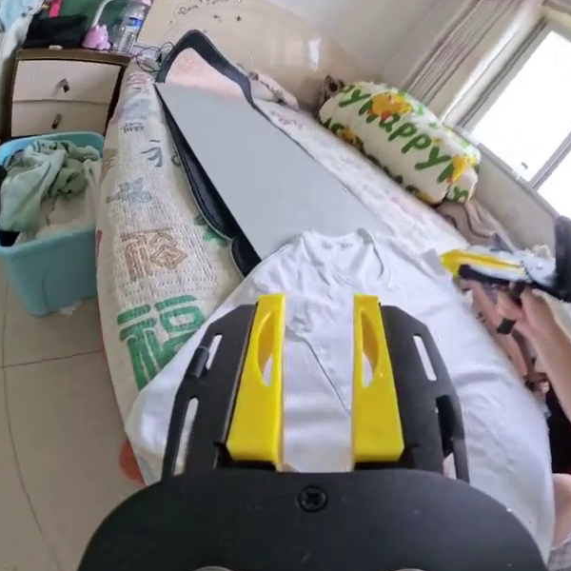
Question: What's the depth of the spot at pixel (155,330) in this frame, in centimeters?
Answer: 23.2 cm.

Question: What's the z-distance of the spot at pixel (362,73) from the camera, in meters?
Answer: 1.802 m.

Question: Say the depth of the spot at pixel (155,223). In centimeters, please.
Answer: 32.4 cm.

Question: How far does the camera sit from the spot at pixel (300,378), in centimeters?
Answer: 25.0 cm.

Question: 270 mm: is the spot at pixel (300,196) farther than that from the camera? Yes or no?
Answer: Yes.

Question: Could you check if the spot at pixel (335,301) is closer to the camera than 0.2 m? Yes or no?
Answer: No.

